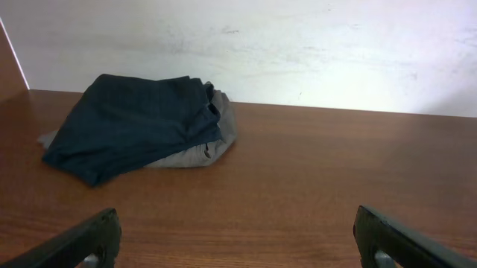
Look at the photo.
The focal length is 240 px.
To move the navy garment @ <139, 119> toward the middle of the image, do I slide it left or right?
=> right
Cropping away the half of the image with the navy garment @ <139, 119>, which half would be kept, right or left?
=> right
